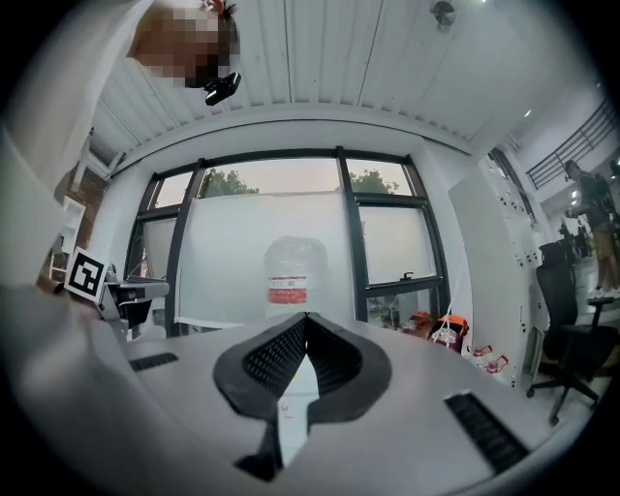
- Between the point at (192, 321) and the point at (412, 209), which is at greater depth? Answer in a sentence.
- That would be the point at (412, 209).
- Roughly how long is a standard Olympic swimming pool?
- 50 metres
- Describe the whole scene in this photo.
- A fisheye view from a gripper shows its black, ridged fingers in front of a pale, translucent container with a red and white label. Behind it are large dark-framed windows under a white ribbed ceiling, with a person partly visible at the top left. On the right are white cabinets, a black office chair and another person standing in the background.
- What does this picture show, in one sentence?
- It shows a gripper's wide-angle view of a bright indoor workspace with large windows, office furniture and two people.
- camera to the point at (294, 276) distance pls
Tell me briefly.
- Somewhere near 0.52 meters.
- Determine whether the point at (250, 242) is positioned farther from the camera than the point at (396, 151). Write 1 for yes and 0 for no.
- 0
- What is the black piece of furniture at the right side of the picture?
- An office chair
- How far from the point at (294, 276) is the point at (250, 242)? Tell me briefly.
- Close to 0.84 meters.
